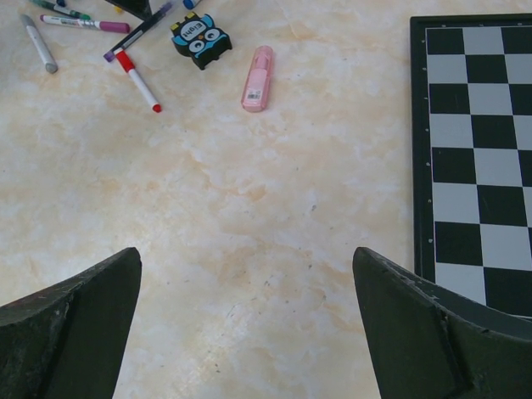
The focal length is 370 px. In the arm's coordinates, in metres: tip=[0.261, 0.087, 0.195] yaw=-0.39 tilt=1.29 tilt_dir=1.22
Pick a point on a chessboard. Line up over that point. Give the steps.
Chessboard: pixel (514, 72)
Going straight down, the gripper lands at: (279, 316)
Offset right in the picture ≈ 0.234 m
Offset up in the picture ≈ 0.215 m
Picture right, in the arm's axes = (cos(yaw), sin(yaw)) = (cos(-0.39), sin(-0.39)) = (0.925, -0.380)
Picture up, in the arm's axes = (-sin(yaw), cos(yaw)) = (0.380, 0.925)
Move = offset right * picture right + offset up * picture up = 0.234 * (0.925, -0.380) + 0.215 * (0.380, 0.925) = (0.298, 0.110) m
Target = tip + move = (0.261, 0.087) + (0.298, 0.110) = (0.559, 0.197) m
Distance to move = sqrt(0.298^2 + 0.110^2) = 0.318 m
Lined up before the move (within 0.02 m)? 0.318 >= 0.02, so no
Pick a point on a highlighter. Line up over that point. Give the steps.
Highlighter: pixel (254, 98)
Going straight down, the gripper lands at: (279, 316)
Offset right in the picture ≈ -0.019 m
Offset up in the picture ≈ 0.222 m
Picture right, in the arm's axes = (cos(yaw), sin(yaw)) = (cos(-0.39), sin(-0.39)) = (0.925, -0.380)
Picture up, in the arm's axes = (-sin(yaw), cos(yaw)) = (0.380, 0.925)
Move = offset right * picture right + offset up * picture up = -0.019 * (0.925, -0.380) + 0.222 * (0.380, 0.925) = (0.067, 0.213) m
Target = tip + move = (0.261, 0.087) + (0.067, 0.213) = (0.328, 0.300) m
Distance to move = sqrt(0.067^2 + 0.213^2) = 0.223 m
Lined up before the move (within 0.02 m)? 0.223 >= 0.02, so no
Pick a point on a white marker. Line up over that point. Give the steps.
White marker: pixel (122, 57)
Going straight down, the gripper lands at: (279, 316)
Offset right in the picture ≈ -0.181 m
Offset up in the picture ≈ 0.304 m
Picture right, in the arm's axes = (cos(yaw), sin(yaw)) = (cos(-0.39), sin(-0.39)) = (0.925, -0.380)
Picture up, in the arm's axes = (-sin(yaw), cos(yaw)) = (0.380, 0.925)
Move = offset right * picture right + offset up * picture up = -0.181 * (0.925, -0.380) + 0.304 * (0.380, 0.925) = (-0.052, 0.350) m
Target = tip + move = (0.261, 0.087) + (-0.052, 0.350) = (0.209, 0.437) m
Distance to move = sqrt((-0.052)^2 + 0.350^2) = 0.354 m
Lined up before the move (within 0.02 m)? 0.354 >= 0.02, so no
